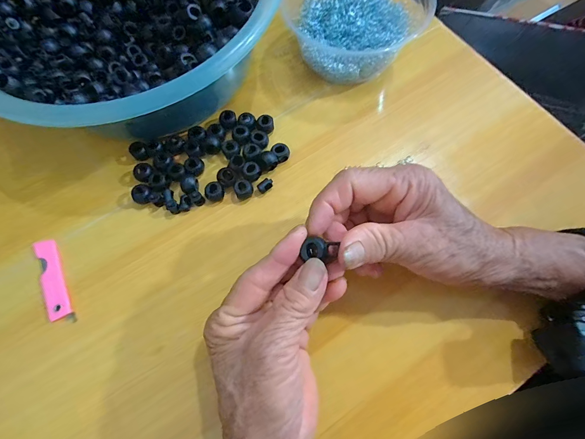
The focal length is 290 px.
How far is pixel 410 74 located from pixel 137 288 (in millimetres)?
333

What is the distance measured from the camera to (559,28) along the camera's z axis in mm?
513

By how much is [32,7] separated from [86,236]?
221mm

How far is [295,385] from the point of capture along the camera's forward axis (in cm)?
15.7

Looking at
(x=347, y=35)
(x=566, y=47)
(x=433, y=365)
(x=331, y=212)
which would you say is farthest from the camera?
(x=566, y=47)

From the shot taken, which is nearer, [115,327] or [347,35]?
[115,327]

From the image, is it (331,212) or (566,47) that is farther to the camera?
(566,47)

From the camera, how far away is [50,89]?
0.765ft

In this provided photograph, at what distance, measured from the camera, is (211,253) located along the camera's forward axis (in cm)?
25.5

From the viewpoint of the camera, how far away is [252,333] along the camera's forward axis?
0.167m

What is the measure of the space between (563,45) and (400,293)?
0.631 meters

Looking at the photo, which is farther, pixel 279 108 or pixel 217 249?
pixel 279 108

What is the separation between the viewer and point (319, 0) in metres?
0.294

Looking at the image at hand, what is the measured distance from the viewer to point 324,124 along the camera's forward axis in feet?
0.950

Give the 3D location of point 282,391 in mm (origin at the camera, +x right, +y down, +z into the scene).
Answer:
(-5, 88, 150)

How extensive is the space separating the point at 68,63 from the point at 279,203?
0.751ft

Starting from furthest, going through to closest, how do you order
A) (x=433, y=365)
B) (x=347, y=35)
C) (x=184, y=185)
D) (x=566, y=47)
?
(x=566, y=47)
(x=347, y=35)
(x=184, y=185)
(x=433, y=365)

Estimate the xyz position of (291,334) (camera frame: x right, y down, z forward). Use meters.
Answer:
(-0.001, 0.063, 0.160)

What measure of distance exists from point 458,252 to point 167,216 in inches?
9.05

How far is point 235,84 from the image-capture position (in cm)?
28.8

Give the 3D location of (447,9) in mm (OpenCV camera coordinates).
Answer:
(285, -386, 539)

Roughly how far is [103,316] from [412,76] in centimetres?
36.5

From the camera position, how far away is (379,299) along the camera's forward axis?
24.0 centimetres
